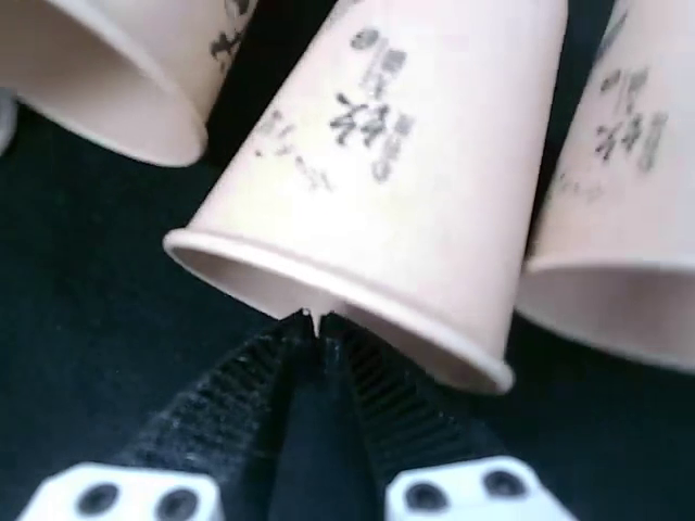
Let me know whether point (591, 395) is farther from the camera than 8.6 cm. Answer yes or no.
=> yes
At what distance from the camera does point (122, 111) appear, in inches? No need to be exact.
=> ~6 in
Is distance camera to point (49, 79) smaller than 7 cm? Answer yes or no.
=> no
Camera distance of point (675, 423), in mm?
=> ~140 mm
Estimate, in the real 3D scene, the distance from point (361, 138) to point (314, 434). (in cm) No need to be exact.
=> ~9 cm
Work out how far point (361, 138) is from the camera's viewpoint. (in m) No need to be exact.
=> ~0.09 m
